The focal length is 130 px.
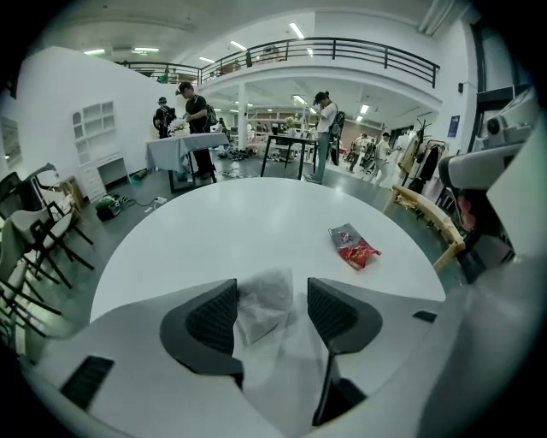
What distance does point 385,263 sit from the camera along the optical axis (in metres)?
0.15

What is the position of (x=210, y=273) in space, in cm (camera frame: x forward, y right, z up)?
(12.8, -6.8, -6.5)

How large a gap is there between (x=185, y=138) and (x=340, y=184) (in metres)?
2.92

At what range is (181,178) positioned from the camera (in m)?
2.06

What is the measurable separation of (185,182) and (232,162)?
1.49 m

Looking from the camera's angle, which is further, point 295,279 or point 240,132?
point 240,132

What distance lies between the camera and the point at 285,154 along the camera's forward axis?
12.879ft

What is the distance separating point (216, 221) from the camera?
0.20m

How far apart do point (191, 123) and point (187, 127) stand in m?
0.68

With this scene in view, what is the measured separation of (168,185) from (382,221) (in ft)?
8.82

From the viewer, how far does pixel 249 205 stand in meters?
0.24

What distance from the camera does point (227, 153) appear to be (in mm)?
3618

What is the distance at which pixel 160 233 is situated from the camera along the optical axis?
15.8 cm

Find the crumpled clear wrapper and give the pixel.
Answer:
(263, 302)

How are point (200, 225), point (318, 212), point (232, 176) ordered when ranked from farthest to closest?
point (232, 176)
point (318, 212)
point (200, 225)

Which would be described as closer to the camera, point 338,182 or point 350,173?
point 338,182

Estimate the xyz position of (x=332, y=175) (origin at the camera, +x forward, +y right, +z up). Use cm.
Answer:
(316.1, 155.8, 102.0)

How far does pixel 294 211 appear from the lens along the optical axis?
241 millimetres
